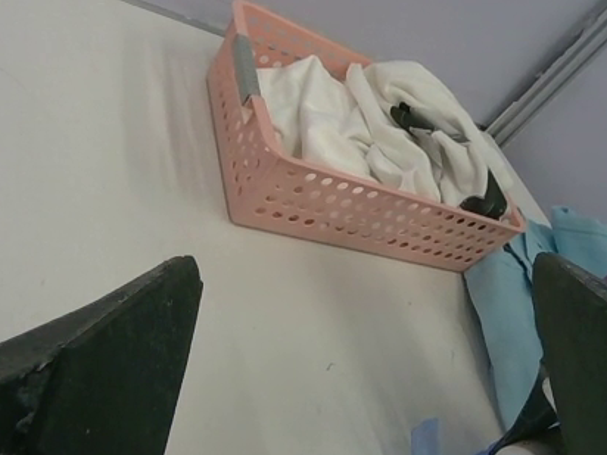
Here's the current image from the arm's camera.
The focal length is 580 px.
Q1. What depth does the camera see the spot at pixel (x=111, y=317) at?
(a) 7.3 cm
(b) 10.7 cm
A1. (b) 10.7 cm

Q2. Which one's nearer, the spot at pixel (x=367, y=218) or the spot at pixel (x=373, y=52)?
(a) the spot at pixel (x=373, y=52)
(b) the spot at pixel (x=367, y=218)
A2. (b) the spot at pixel (x=367, y=218)

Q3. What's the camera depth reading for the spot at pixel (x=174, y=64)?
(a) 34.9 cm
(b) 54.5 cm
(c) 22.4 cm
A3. (b) 54.5 cm

